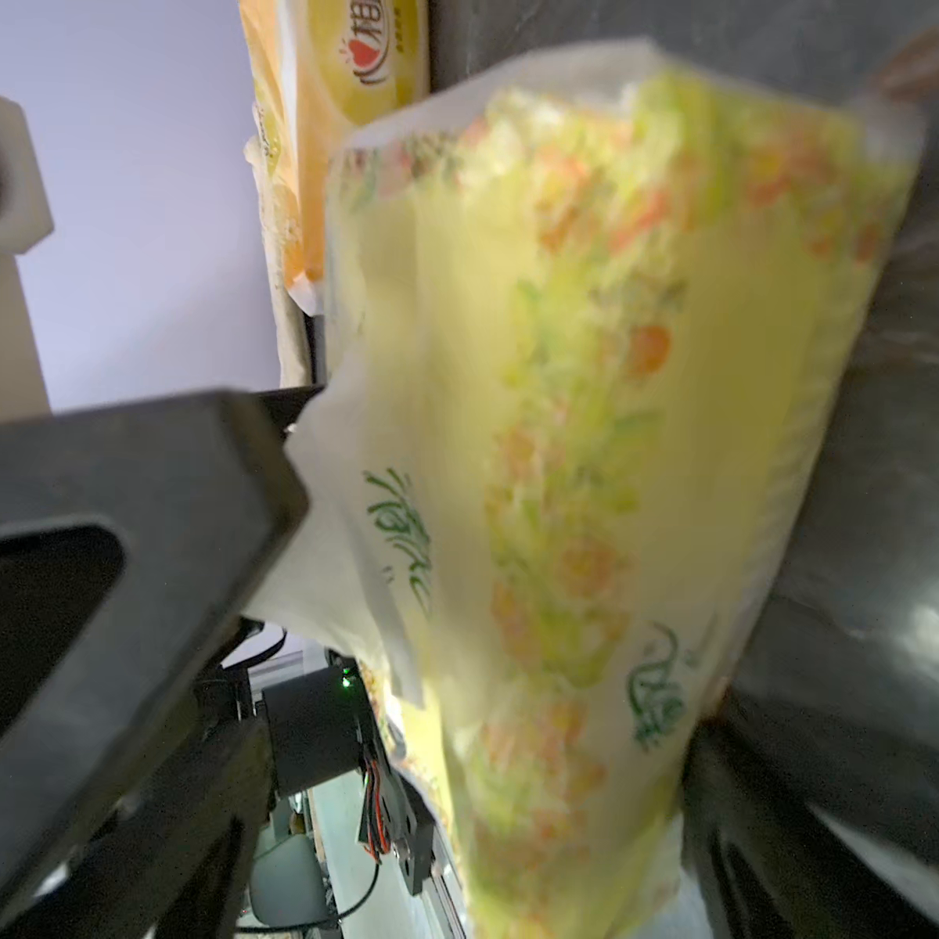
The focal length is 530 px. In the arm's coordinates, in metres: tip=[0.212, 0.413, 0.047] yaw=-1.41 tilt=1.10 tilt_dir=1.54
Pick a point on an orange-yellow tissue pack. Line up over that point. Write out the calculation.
Orange-yellow tissue pack: at (614, 226)
Going straight down, the gripper lands at: (622, 692)
Offset right in the image: about 0.024 m
Offset up in the image: about 0.081 m
Image right, in the arm's axes = (cos(yaw), sin(yaw)) = (cos(-1.41), sin(-1.41)) = (0.160, -0.987)
Image up, in the arm's axes = (-sin(yaw), cos(yaw)) = (0.987, 0.160)
Move = offset right * image right + offset up * image up = 0.024 * (0.160, -0.987) + 0.081 * (0.987, 0.160) = (0.084, -0.011) m
New position = tip + move = (0.212, 0.413) + (0.084, -0.011) = (0.296, 0.402) m
Length of the move = sqrt(0.084^2 + (-0.011)^2) = 0.085 m
Lined up before the move (within 0.02 m)? 0.085 >= 0.02, so no
